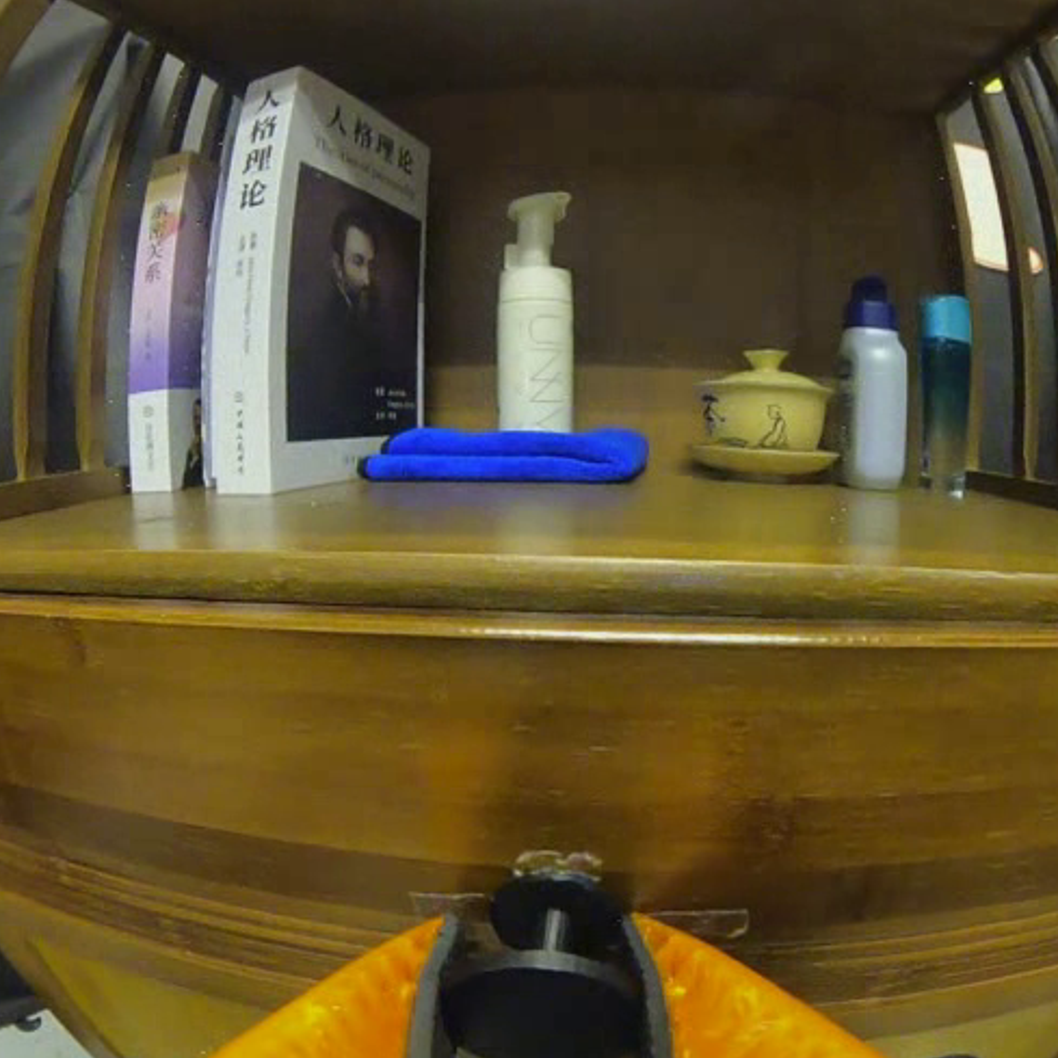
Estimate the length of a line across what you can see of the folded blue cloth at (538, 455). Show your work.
Real span: about 14.4 cm
Endpoints: (371, 455), (645, 455)
Span in pixels = 645 - 371 = 274 px
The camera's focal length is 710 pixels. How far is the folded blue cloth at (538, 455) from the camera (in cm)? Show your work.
Distance = focal length * real span / span in pixels = 710 * 14.4 / 274 = 37.3 cm
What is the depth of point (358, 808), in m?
0.149
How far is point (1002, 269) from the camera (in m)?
0.345
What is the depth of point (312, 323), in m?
0.311
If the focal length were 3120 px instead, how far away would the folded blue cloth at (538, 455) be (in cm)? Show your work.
Distance = focal length * real span / span in pixels = 3120 * 14.4 / 274 = 164.0 cm
